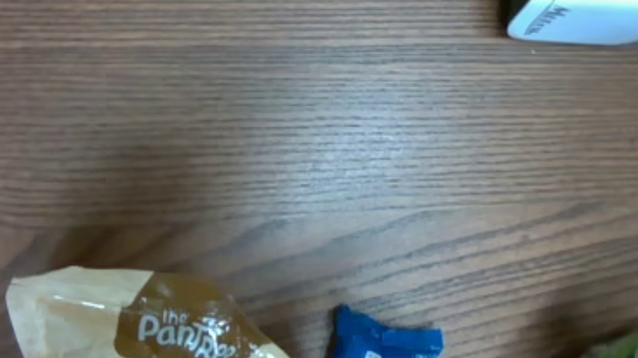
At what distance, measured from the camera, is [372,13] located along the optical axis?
314mm

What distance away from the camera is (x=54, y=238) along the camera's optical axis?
11.65 inches

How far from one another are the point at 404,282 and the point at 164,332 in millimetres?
130

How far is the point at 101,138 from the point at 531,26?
0.756 ft

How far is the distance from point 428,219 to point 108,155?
0.559 ft

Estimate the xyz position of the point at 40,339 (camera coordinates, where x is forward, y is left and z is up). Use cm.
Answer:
(24.3, 11.4, -6.7)

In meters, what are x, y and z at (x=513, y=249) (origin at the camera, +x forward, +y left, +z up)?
(0.316, -0.113, -0.041)

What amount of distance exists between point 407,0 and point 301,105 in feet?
0.27

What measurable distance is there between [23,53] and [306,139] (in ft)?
0.47

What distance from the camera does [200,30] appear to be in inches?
12.05

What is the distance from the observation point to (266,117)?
30.7cm

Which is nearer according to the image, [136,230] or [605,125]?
[136,230]

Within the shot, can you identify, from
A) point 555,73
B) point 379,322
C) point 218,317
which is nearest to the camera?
point 218,317

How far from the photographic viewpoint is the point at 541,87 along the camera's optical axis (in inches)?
12.64

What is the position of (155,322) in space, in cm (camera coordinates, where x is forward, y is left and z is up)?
(24.7, 6.9, -6.2)

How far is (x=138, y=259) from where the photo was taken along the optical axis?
0.30 metres

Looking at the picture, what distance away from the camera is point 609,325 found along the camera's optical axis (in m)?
0.32

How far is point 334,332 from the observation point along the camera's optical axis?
0.30m

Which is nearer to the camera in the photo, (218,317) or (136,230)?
(218,317)

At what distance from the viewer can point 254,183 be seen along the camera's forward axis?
0.30m

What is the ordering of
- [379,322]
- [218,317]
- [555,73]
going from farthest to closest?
1. [555,73]
2. [379,322]
3. [218,317]

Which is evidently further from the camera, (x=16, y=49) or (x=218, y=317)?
(x=16, y=49)

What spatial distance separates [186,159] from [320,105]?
0.07 m
